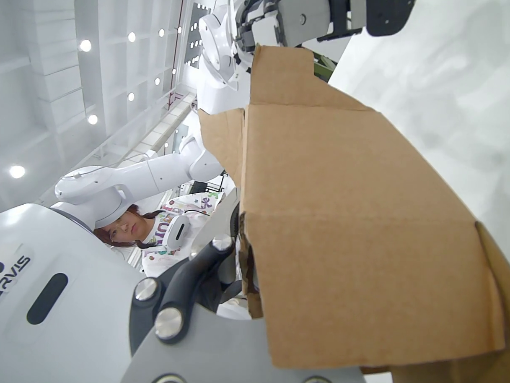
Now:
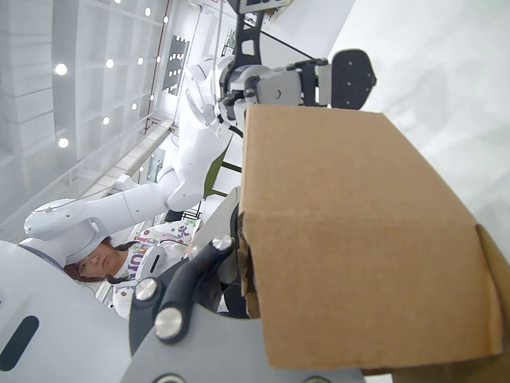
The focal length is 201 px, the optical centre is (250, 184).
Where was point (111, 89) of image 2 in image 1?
[135, 64]
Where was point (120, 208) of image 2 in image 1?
[145, 176]
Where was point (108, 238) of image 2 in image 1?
[134, 205]
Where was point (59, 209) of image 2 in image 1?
[88, 176]
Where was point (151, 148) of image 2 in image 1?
[174, 124]
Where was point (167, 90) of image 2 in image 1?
[189, 63]
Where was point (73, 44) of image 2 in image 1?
[95, 18]
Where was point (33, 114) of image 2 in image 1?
[63, 91]
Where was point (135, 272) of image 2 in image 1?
[162, 239]
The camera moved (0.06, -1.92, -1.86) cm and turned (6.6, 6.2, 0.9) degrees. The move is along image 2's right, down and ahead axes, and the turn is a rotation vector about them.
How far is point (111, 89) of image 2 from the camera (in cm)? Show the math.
Same point in image 1: (135, 64)
Lens distortion: small
Corrected for the turn = (135, 64) rotated by (-6.6, -6.2, -0.9) degrees = (111, 88)
Disparity in y = 88 − 89 = -1 px, too small to triangulate
Depth ≈ 508.0 cm
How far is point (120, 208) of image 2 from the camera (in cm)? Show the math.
Same point in image 1: (145, 176)
Lens distortion: small
Corrected for the turn = (145, 176) rotated by (-6.6, -6.2, -0.9) degrees = (115, 201)
Disparity in y = 201 − 208 = -7 px, too small to triangulate
Depth ≈ 47.0 cm
